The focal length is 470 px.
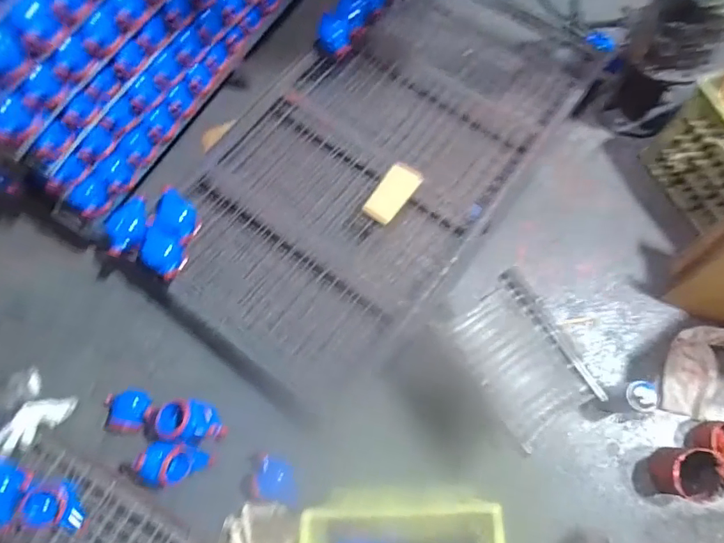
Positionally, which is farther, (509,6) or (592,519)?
(509,6)

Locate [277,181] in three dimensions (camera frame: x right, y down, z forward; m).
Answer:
(-0.219, -0.234, 1.247)

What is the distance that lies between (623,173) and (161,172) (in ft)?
4.221

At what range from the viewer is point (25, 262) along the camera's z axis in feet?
4.440

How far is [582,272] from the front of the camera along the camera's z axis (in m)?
1.179

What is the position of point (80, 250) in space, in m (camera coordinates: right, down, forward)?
(-0.764, -0.058, 1.342)

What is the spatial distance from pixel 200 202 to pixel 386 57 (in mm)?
640

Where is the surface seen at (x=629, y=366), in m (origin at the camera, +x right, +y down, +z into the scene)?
(0.660, 0.234, 1.115)

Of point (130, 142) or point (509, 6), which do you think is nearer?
point (130, 142)

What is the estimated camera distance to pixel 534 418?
879 mm

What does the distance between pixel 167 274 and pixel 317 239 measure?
350 mm

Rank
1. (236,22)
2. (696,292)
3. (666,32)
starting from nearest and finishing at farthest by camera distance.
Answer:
(666,32)
(696,292)
(236,22)

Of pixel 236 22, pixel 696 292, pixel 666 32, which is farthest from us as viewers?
pixel 236 22

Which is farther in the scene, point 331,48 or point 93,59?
point 331,48

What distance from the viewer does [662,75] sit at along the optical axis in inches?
42.29

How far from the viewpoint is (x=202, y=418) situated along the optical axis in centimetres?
107.4

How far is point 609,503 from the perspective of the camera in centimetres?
102.8

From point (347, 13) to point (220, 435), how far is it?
1.117 metres

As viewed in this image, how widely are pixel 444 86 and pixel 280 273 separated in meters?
0.664

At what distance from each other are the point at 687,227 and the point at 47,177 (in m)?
1.548

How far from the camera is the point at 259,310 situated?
1192 mm

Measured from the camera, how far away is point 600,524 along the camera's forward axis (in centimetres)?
101.1

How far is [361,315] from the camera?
1133mm
